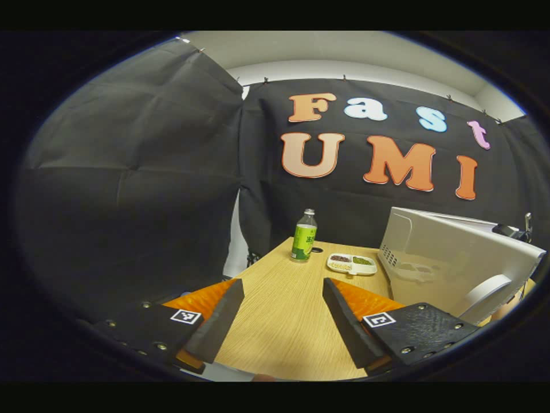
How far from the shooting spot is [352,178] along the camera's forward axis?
834mm

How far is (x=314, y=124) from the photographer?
88.6 centimetres

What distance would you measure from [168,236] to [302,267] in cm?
59.3

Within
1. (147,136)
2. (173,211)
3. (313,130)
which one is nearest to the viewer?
(147,136)

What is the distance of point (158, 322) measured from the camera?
0.06m

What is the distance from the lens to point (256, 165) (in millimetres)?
1088

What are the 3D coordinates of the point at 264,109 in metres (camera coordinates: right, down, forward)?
(-0.074, -0.707, 1.024)

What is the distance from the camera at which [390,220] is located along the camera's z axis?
1.866 ft

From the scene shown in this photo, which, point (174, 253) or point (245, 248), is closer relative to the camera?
point (174, 253)

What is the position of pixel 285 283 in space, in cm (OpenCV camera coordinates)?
(2.4, 21.1, 40.9)

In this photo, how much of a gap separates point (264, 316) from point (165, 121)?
85.6 cm

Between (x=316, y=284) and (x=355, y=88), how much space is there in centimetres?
112.8

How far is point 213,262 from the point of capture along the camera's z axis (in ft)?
3.33

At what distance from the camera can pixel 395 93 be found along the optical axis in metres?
0.68

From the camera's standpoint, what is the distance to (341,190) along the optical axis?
868 mm

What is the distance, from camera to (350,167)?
832 millimetres

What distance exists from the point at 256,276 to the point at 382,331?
0.40 m

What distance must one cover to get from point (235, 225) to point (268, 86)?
1095 mm

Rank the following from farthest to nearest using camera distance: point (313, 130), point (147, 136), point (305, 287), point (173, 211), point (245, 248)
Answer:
point (245, 248) > point (313, 130) > point (173, 211) > point (147, 136) > point (305, 287)

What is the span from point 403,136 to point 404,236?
653mm

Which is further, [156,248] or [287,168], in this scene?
[287,168]

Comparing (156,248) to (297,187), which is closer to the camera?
(156,248)

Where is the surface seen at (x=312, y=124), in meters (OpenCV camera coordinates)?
(0.200, -0.509, 0.890)
